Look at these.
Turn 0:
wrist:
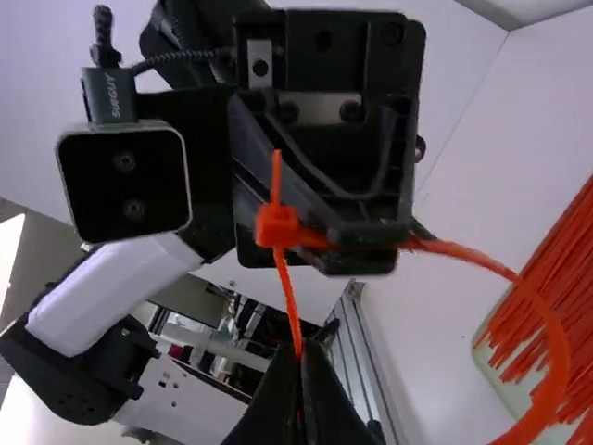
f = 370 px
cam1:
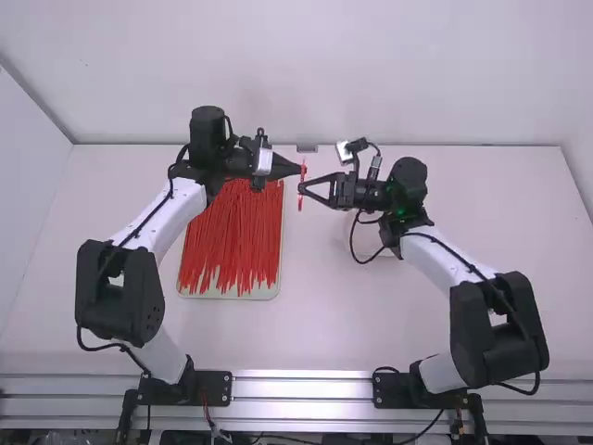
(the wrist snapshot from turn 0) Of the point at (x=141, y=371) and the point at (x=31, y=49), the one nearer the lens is the point at (x=141, y=371).
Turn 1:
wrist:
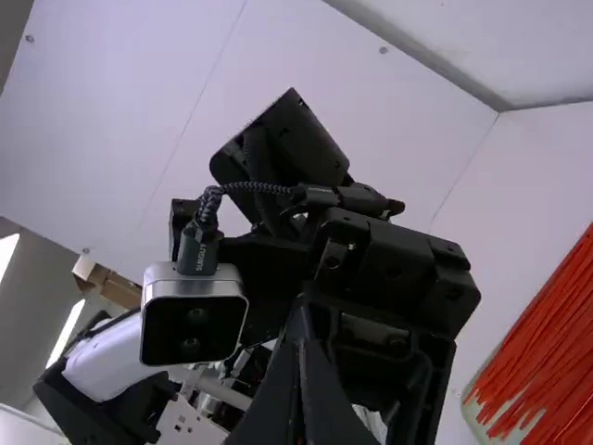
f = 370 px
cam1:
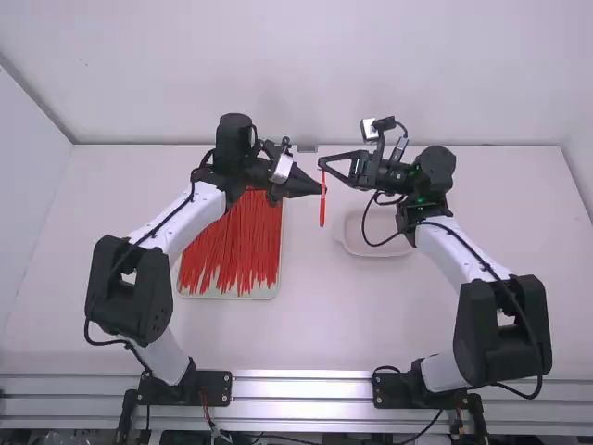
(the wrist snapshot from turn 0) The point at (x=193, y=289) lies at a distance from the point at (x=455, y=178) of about 58.6 inches.
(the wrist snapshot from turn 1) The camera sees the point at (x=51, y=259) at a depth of 119.4 inches.
